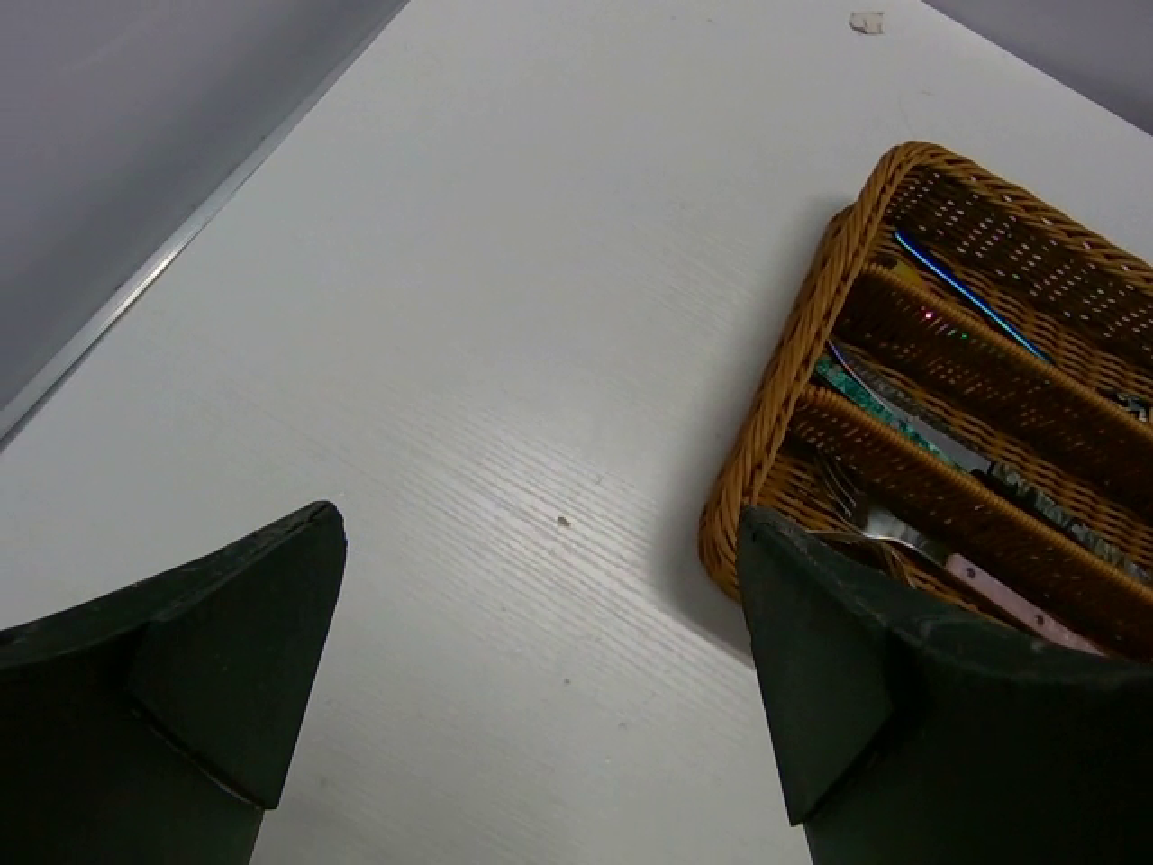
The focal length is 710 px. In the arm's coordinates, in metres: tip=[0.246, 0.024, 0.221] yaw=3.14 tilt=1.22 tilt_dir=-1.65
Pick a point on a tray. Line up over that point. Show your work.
Tray: at (775, 415)
Where the gripper would land: (468, 611)
Gap right in the image ≈ 0.138 m
Gap up in the image ≈ 0.089 m
Image right, in the arm's axes = (cos(yaw), sin(yaw)) = (cos(3.14), sin(3.14)) = (-1.000, 0.002)
Image up, in the arm's axes = (-sin(yaw), cos(yaw)) = (-0.002, -1.000)
Move = gap right · image right + gap up · image up = 0.138 · (-1.000, 0.002) + 0.089 · (-0.002, -1.000) = (-0.138, -0.089) m
Goal = tip + move = (0.246, 0.024) + (-0.138, -0.089) = (0.108, -0.065) m
Length of the move = √((-0.138)² + (-0.089)²) = 0.164 m
Lined up to begin with (within 0.02 m)? 0.164 ≥ 0.02, so no
